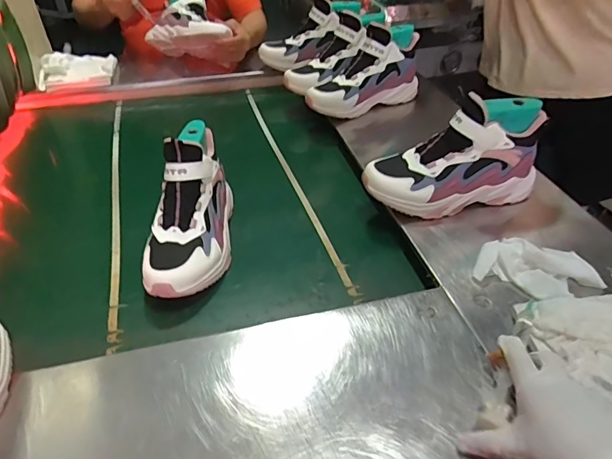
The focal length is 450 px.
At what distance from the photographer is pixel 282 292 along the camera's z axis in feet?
2.022

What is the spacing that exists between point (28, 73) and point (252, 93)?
503 millimetres

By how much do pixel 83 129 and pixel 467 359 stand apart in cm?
109.2

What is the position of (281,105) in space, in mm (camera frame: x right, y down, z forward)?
(-60, -302, 1087)

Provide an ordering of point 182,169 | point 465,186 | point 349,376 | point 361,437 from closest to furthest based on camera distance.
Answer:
point 361,437 < point 349,376 < point 182,169 < point 465,186

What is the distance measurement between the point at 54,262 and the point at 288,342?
0.391 metres

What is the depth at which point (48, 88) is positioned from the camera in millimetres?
1034

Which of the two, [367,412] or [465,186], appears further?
[465,186]

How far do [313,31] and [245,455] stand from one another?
96.9 cm

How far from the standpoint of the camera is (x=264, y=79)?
115.0 centimetres

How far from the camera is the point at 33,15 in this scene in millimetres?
1084

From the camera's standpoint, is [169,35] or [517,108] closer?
[517,108]

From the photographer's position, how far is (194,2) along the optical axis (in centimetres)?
114.7

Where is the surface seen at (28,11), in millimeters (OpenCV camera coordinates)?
(-656, -515, 1056)

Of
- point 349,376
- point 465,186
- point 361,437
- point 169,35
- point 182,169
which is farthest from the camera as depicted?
point 169,35

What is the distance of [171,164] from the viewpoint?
610mm

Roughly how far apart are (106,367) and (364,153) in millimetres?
716

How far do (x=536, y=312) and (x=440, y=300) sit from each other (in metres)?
0.107

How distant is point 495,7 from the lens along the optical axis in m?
1.046

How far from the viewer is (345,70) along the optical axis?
0.934 meters

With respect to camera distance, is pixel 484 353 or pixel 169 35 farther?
pixel 169 35

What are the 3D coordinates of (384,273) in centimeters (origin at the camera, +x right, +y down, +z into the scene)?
(11.8, 6.6, 67.1)

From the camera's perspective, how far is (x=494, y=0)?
1.037 meters
